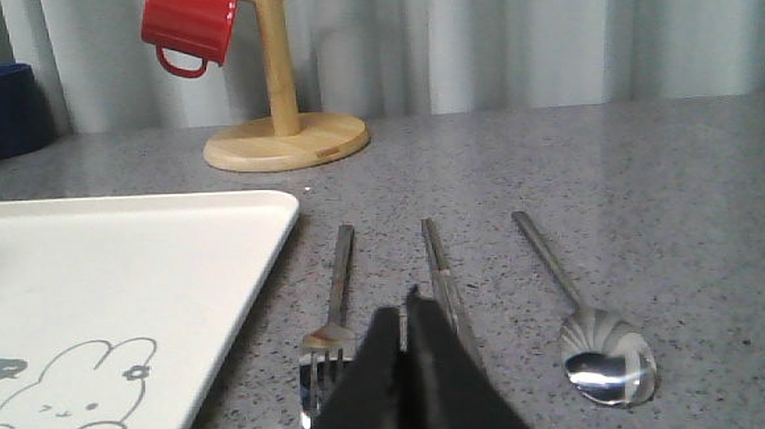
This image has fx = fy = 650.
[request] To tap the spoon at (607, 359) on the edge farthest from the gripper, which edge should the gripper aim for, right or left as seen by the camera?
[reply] right
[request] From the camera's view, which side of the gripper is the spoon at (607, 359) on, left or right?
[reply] right
